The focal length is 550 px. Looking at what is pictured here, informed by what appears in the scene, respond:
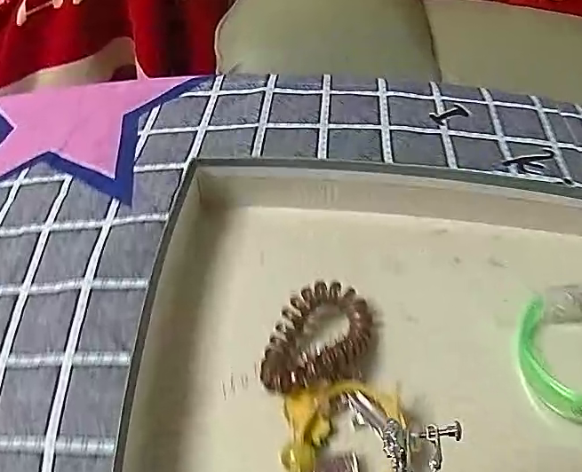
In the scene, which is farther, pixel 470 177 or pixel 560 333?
pixel 470 177

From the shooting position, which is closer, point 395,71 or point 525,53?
point 395,71

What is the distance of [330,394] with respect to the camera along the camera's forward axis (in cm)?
21.3

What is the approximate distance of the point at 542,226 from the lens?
28.9 centimetres

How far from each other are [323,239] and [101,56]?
0.625 m

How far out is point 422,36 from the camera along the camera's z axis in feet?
2.149

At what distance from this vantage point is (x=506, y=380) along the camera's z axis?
22.7 cm

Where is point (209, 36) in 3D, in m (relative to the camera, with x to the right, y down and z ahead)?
(-0.123, -0.287, 0.742)

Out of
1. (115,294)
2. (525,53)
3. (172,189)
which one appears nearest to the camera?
(115,294)

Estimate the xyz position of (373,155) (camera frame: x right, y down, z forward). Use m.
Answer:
(0.049, -0.050, 0.334)

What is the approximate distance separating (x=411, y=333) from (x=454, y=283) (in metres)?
0.039

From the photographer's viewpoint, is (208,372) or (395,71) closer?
(208,372)

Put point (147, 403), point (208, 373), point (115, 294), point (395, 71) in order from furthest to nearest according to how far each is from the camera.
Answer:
point (395, 71), point (115, 294), point (208, 373), point (147, 403)

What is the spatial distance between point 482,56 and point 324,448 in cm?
59.3

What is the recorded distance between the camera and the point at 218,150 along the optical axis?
1.121 feet

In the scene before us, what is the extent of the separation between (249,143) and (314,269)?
0.370ft

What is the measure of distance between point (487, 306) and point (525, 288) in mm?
27

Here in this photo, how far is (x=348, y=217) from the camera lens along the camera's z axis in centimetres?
29.6

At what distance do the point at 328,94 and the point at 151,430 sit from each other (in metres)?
0.262

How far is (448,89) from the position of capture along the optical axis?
1.294ft

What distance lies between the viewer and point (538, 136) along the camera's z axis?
0.358 m

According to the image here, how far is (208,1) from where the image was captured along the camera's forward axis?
717 mm

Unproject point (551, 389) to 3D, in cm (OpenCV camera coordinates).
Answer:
(11.0, 6.2, 20.6)
